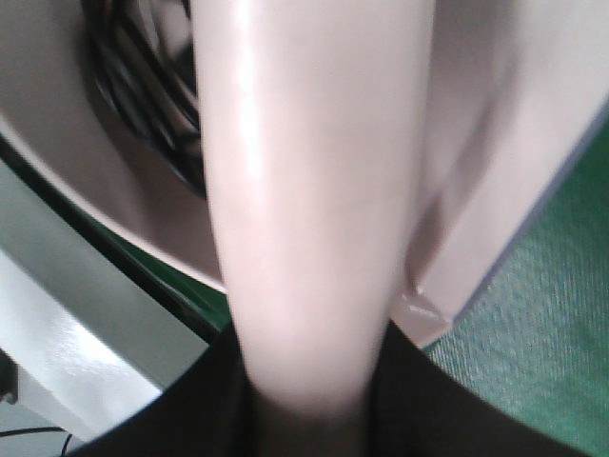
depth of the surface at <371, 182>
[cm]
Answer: 7.7 cm.
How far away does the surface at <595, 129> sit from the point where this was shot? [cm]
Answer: 14.5 cm.
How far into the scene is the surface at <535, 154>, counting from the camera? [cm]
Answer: 15.3 cm.
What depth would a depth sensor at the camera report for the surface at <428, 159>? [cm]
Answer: 16.9 cm.
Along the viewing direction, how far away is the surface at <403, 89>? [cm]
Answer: 7.5 cm.
